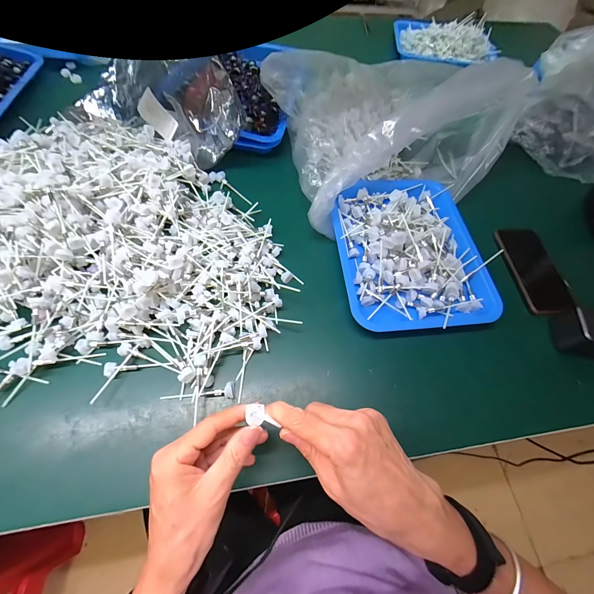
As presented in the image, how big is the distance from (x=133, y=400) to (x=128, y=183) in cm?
32.0

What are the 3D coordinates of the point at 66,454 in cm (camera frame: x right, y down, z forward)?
(-25.2, 17.2, 30.8)

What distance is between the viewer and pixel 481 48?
2.539ft

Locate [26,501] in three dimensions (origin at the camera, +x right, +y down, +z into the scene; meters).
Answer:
(-0.272, 0.206, 0.284)

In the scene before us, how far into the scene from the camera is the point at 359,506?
20.0 cm

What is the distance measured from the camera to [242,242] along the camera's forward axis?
441 millimetres

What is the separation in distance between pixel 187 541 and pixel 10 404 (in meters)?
0.295

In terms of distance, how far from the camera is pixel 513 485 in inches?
39.82

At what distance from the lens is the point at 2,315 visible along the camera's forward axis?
361mm

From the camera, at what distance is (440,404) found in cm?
37.6

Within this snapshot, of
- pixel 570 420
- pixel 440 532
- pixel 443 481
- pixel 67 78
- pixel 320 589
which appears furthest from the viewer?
pixel 443 481

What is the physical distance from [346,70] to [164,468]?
72.3cm

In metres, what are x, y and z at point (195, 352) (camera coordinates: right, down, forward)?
(-0.130, 0.072, 0.362)

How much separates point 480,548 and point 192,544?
0.708 ft

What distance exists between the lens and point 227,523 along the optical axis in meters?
0.470

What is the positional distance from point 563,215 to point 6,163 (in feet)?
3.363

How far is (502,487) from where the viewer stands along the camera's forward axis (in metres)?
1.019

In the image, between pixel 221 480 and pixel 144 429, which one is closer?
pixel 221 480

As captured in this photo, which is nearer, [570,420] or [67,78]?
[570,420]

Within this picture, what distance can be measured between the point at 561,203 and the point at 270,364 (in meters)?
0.696

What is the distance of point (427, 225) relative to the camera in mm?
459

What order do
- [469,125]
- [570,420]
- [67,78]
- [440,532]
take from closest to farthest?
[440,532], [570,420], [469,125], [67,78]

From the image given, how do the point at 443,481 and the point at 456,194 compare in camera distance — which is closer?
the point at 456,194
